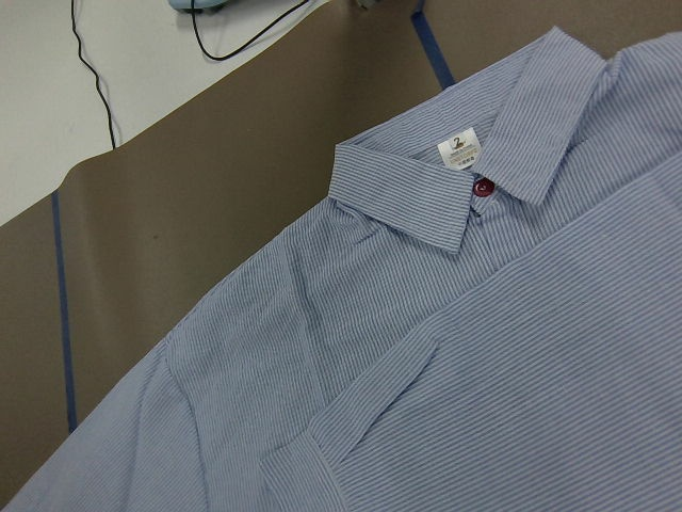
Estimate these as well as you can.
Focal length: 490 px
What distance separates point (65, 424) from the camera? Approx. 16.9in
Quick one: depth of point (613, 128)? Approx. 11.6in
Depth reading at point (553, 448)? Approx. 10.4in
closer to camera: point (290, 328) or point (587, 403)? Point (587, 403)
Find the depth of point (203, 172). Approx. 17.0in
Point (393, 351) — depth? Approx. 12.4in
